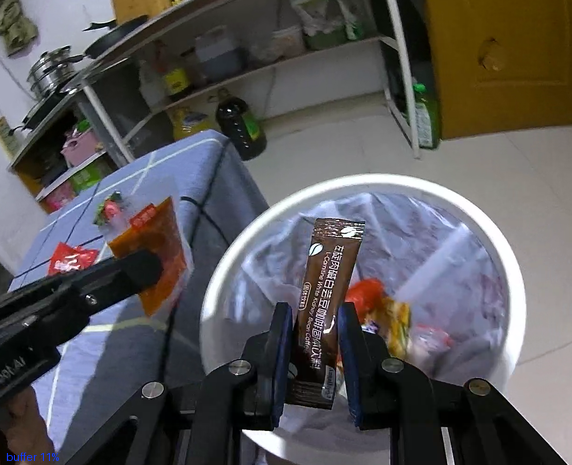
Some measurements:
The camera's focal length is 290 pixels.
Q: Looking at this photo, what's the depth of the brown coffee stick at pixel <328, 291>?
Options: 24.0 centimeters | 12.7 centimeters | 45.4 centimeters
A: 12.7 centimeters
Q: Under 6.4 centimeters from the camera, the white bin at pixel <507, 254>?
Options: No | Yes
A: No
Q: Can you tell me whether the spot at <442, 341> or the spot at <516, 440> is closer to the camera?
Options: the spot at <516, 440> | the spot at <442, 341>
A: the spot at <516, 440>
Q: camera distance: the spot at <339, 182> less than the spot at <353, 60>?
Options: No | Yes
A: Yes
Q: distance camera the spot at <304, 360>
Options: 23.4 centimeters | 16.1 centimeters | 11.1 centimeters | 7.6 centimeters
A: 11.1 centimeters
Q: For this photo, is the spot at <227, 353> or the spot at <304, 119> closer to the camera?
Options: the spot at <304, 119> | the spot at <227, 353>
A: the spot at <227, 353>
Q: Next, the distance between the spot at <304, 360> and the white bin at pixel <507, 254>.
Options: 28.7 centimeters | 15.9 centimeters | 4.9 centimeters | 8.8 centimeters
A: 15.9 centimeters
